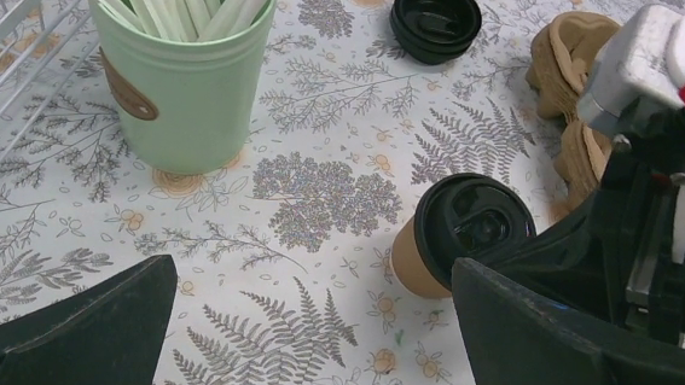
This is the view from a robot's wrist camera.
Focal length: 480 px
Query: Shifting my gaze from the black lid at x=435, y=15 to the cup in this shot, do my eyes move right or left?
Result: left
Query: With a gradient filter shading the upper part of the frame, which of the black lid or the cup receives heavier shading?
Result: the black lid
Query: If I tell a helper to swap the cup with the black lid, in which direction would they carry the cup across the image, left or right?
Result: right
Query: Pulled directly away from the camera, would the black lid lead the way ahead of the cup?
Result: yes
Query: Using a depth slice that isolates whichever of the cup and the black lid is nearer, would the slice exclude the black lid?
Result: yes
